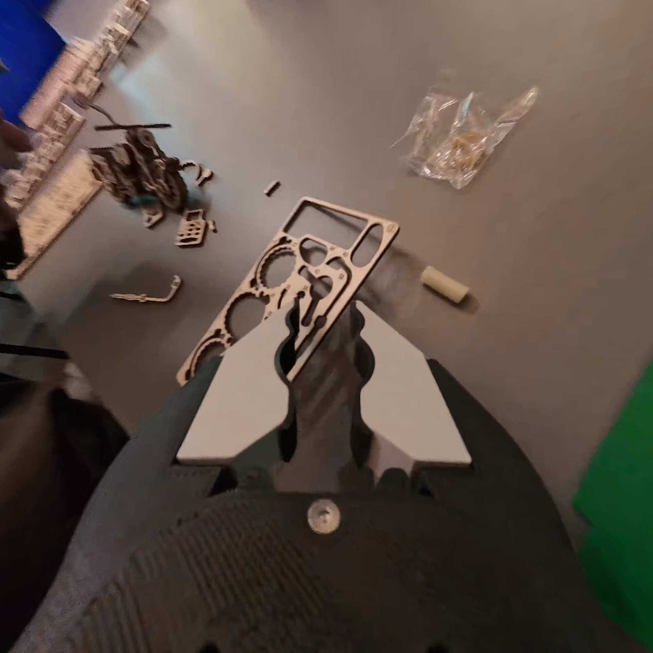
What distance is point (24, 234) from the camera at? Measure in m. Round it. Around 0.35m.
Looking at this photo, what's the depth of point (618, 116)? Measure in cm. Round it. 14cm from the camera.
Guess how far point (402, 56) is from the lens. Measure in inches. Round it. 8in from the camera.
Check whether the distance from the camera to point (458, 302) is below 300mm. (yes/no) Yes
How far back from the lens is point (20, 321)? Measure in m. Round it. Looks like 1.69m.
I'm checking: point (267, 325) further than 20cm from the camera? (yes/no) No
